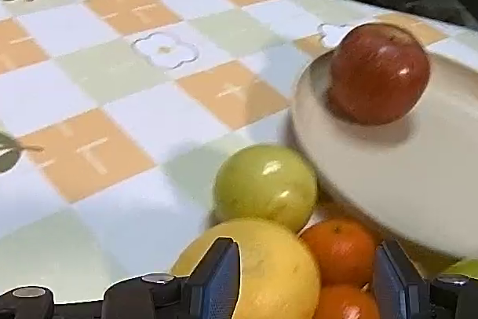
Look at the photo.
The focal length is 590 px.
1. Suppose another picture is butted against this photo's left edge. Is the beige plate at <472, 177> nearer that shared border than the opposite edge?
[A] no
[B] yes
[A]
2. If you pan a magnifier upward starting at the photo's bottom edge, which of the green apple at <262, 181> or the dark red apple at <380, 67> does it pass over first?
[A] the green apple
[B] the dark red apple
[A]
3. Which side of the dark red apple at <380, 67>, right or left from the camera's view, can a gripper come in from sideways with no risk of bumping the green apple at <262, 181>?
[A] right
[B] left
[A]
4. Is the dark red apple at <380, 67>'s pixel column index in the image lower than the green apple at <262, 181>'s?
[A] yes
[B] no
[B]
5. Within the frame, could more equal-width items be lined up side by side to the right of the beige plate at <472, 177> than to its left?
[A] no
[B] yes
[A]
